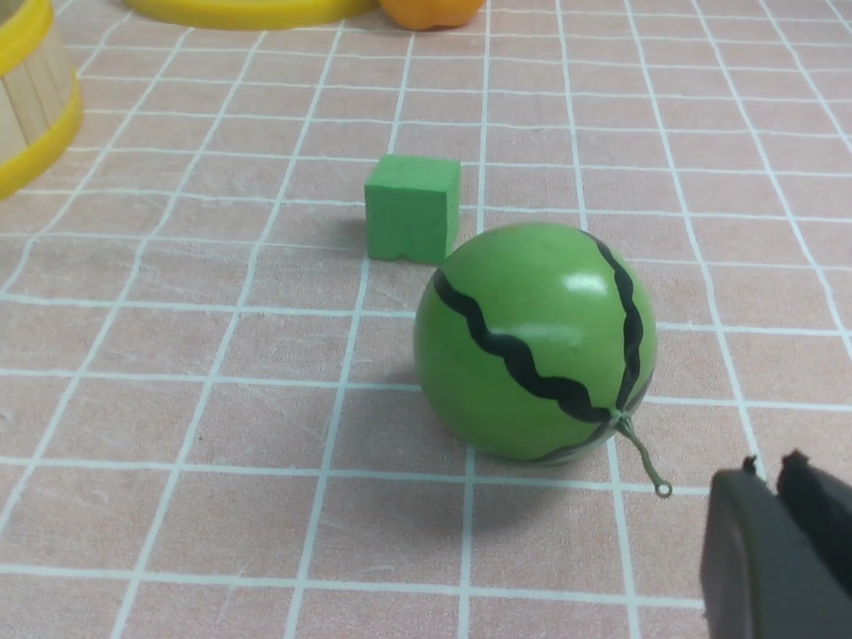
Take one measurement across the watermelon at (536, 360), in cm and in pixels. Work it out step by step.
Actual size ≈ 7.3 cm
Endpoints: (523, 224), (547, 462)
Apparent size = sqrt((547 - 523)^2 + (462 - 224)^2) = 239 px
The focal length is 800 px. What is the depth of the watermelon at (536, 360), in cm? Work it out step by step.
Distance from the camera = focal length * actual size / apparent size = 800 * 7.3 / 239 = 24.4 cm
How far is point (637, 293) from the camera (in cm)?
23.8
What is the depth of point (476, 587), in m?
0.242
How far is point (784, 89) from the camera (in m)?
0.474
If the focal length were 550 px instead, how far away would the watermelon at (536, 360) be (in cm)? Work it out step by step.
Distance from the camera = focal length * actual size / apparent size = 550 * 7.3 / 239 = 16.8 cm
